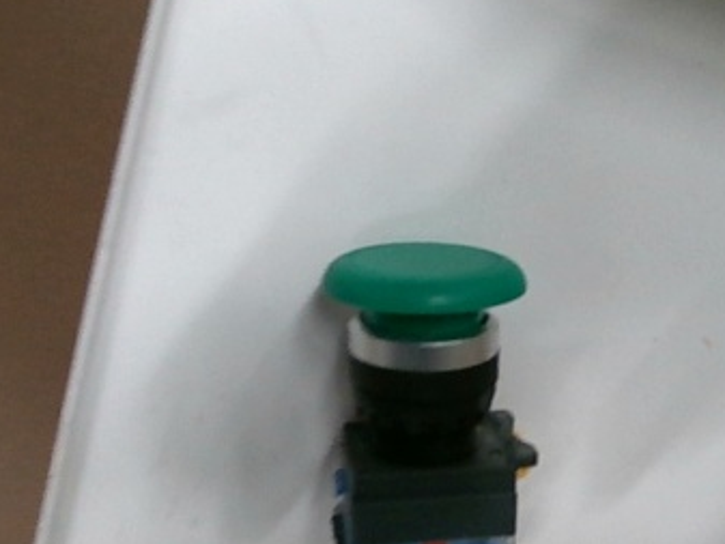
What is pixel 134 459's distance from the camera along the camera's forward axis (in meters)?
0.231

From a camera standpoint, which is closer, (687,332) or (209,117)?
(209,117)

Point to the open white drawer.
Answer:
(721, 228)

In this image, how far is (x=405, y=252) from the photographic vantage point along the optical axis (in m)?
0.207

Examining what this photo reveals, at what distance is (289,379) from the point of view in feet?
0.761

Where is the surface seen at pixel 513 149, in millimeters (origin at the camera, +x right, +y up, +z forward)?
(41, 33, 227)

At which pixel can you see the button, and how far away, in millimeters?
(427, 441), 194 millimeters

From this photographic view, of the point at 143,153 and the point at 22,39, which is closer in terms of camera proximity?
the point at 143,153

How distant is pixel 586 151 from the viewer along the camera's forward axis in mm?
228

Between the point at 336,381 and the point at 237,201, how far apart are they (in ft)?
0.186

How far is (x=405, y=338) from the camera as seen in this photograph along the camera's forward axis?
190 millimetres

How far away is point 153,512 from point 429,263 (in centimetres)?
10.9

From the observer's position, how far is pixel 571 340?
0.237 meters

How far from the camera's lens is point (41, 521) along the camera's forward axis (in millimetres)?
268

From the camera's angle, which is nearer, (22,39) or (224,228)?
(224,228)

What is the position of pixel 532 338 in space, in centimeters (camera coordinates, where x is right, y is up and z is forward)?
(4.9, -1.9, 23.6)

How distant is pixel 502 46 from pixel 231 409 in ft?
0.403

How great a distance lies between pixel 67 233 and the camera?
25.5cm
